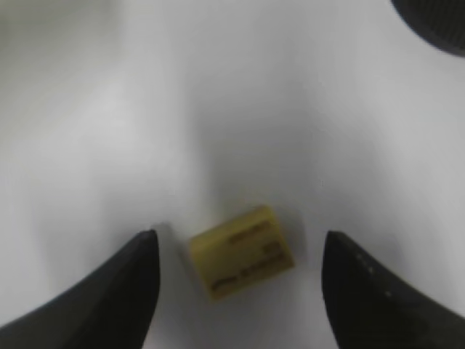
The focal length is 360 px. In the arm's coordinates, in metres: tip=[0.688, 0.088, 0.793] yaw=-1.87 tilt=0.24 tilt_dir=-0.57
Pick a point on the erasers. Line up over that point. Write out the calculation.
Erasers: pixel (242, 251)
Going straight down, the gripper lands at: (238, 252)
Offset right in the image ≈ 0.002 m
Offset up in the image ≈ 0.000 m
Image right, in the arm's axes = (cos(yaw), sin(yaw)) = (cos(-1.87), sin(-1.87)) = (-0.295, -0.956)
Image up, in the arm's axes = (-sin(yaw), cos(yaw)) = (0.956, -0.295)
Move = offset right × image right + offset up × image up = 0.002 × (-0.295, -0.956) + 0.000 × (0.956, -0.295) = (-0.001, -0.002) m
Target = tip + move = (0.688, 0.088) + (-0.001, -0.002) = (0.687, 0.086) m
Distance to move = √((-0.001)² + (-0.002)²) = 0.002 m
Lined up before the move (within 0.02 m)? 0.002 < 0.02, so yes
